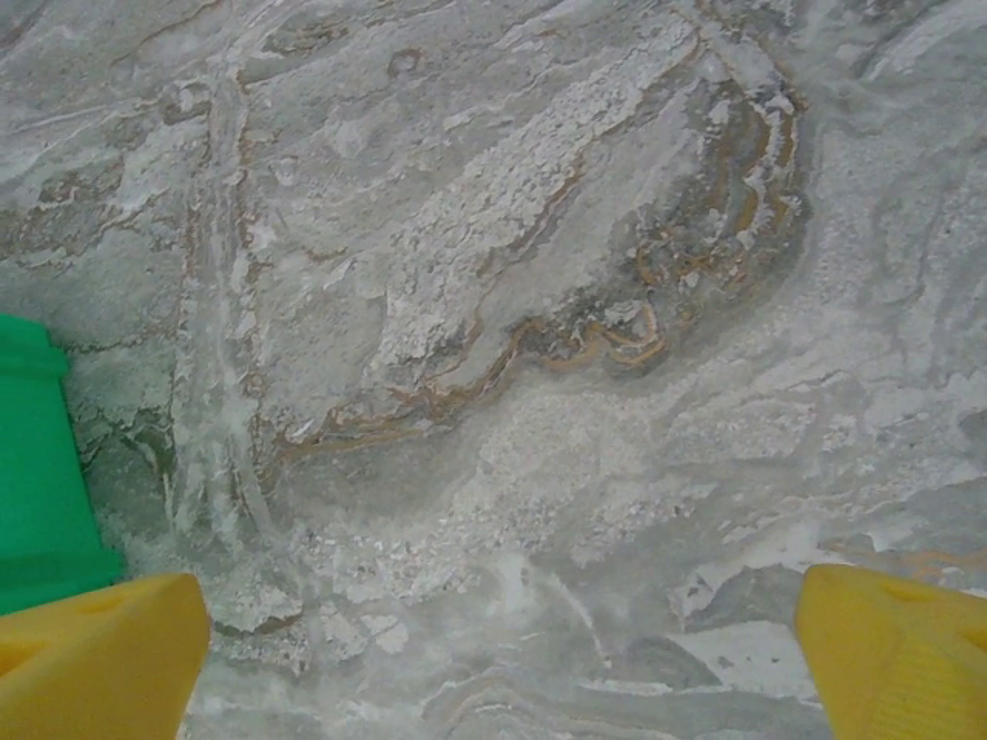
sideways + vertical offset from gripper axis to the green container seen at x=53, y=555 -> left: 151 mm, down: 71 mm
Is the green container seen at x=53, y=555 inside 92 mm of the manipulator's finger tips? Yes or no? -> no
